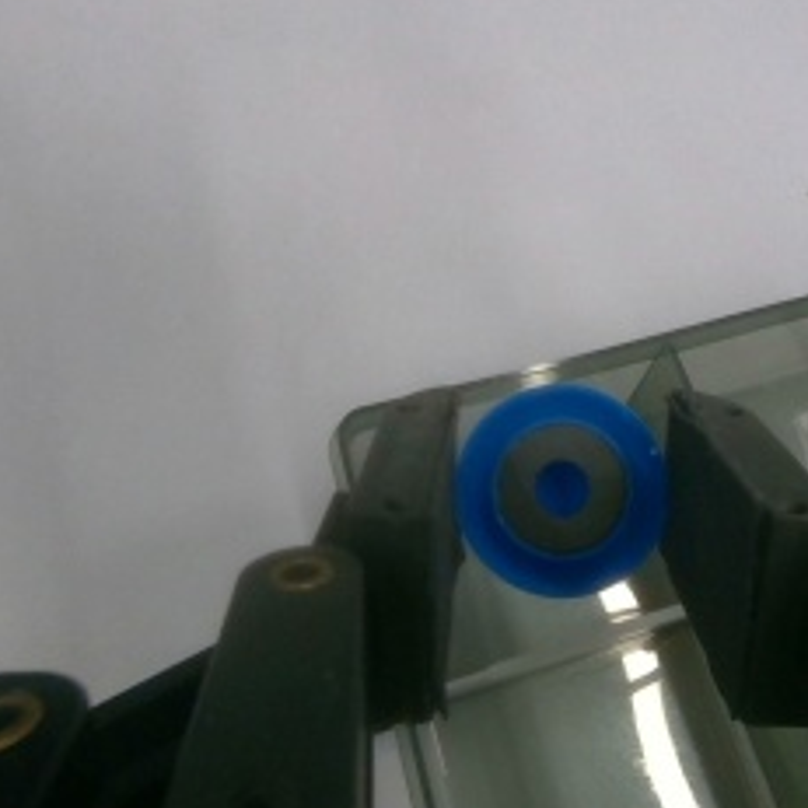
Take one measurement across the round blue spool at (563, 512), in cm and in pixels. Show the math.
Actual size ≈ 2.5 cm
Edge pixels: (563, 386), (563, 596)
Size in the image = 596 - 386 = 210 px
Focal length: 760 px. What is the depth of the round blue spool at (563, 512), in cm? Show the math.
Depth = focal length * actual size / size in the image = 760 * 2.5 / 210 = 9.0 cm
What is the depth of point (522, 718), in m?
0.156
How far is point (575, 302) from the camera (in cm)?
19.7
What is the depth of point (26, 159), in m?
0.198
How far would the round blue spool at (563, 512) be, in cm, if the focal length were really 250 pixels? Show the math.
Depth = focal length * actual size / size in the image = 250 * 2.5 / 210 = 3.0 cm
